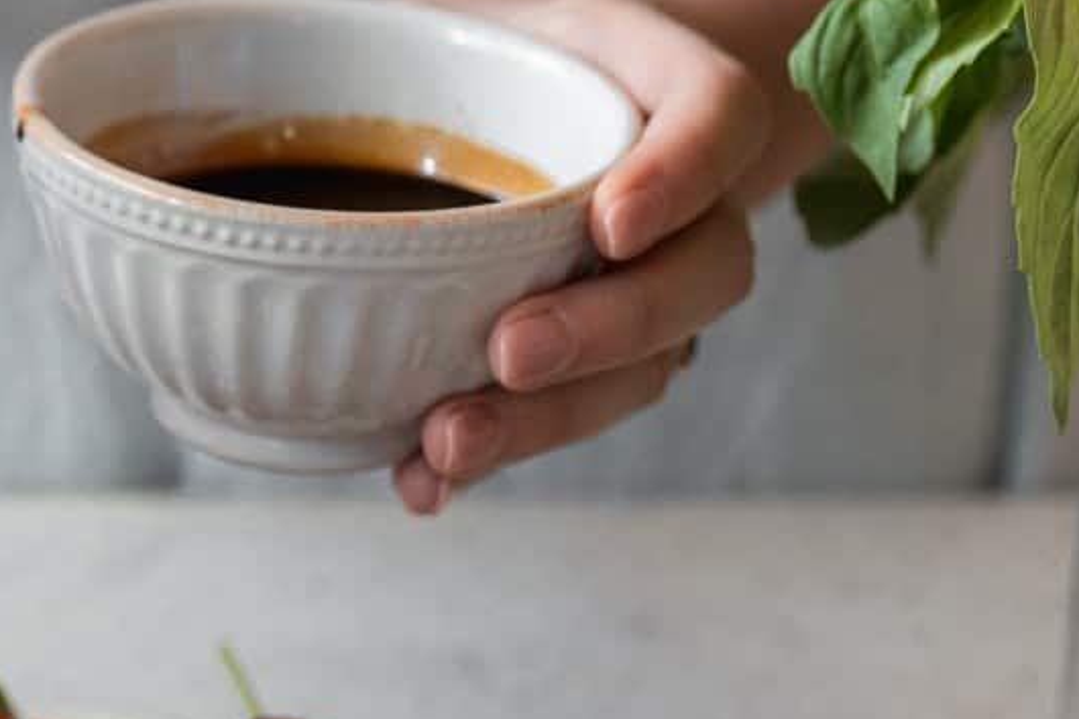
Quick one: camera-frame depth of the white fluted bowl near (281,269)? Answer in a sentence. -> The camera is 927 mm from the white fluted bowl near (281,269).
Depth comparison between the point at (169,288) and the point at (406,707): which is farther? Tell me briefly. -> The point at (406,707) is deeper.
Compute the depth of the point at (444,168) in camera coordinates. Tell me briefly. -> Maybe 1014 mm.
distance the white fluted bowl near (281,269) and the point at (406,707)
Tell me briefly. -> About 259 mm apart.
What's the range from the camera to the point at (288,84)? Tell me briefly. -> Close to 1017 mm.
